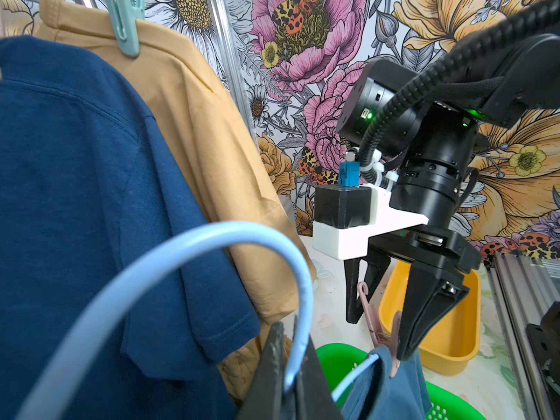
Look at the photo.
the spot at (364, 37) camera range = 21.3 in
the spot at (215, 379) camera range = 12.4 in
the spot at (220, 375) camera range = 13.0 in
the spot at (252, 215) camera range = 8.5 in
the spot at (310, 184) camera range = 32.2 in
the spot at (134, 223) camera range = 7.3 in
